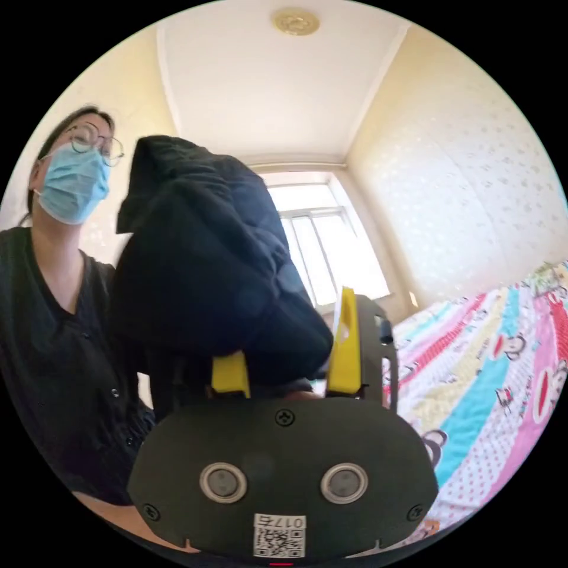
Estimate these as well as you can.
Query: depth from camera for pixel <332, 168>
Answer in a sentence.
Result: I'd estimate 233.0 cm.
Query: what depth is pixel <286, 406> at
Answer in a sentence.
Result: That's 4.6 cm.
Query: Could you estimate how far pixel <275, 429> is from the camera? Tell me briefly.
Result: 4.0 cm or so.
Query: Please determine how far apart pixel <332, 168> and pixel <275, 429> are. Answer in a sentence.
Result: That's roughly 323.9 cm.
